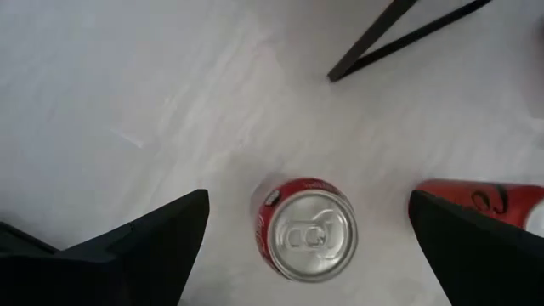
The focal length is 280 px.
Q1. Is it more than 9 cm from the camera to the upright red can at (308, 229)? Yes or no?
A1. Yes

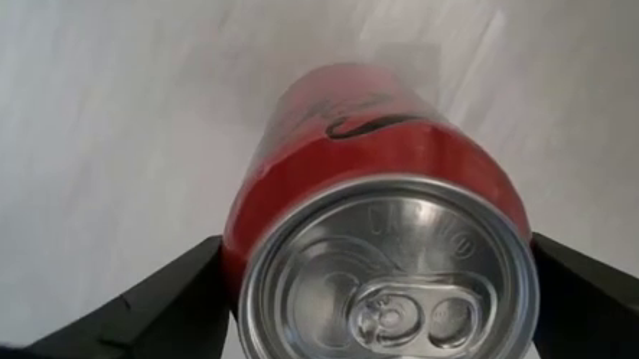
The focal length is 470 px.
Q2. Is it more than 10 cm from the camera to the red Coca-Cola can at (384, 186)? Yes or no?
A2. No

